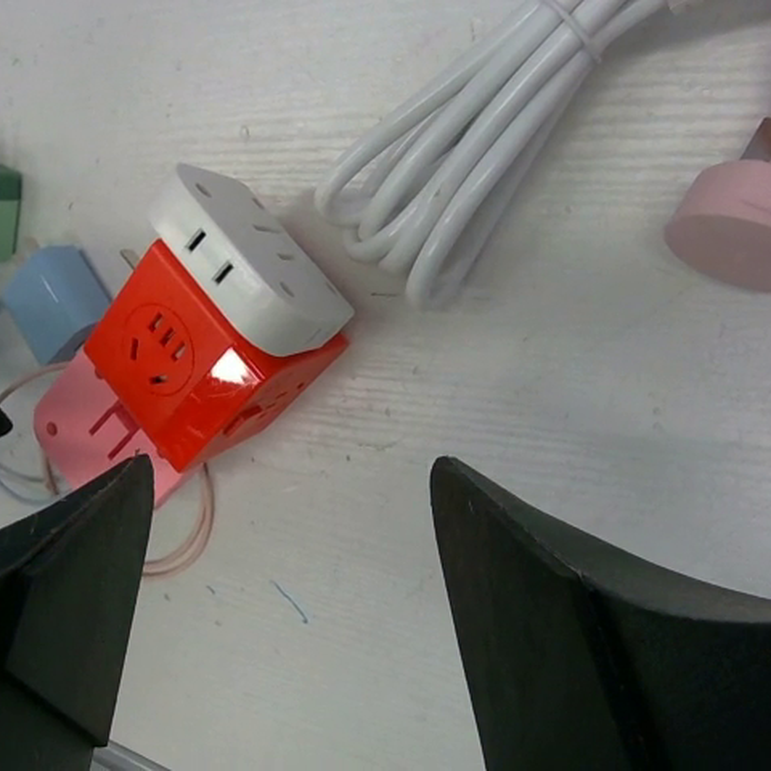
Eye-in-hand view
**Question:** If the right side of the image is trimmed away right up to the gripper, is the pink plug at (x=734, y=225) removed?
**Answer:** yes

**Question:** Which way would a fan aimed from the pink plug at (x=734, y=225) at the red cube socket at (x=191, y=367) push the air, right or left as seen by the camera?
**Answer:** left

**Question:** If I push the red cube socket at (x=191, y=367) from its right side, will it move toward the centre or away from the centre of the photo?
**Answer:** away from the centre

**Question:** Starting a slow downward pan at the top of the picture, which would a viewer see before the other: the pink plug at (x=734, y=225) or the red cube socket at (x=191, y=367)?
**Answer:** the pink plug

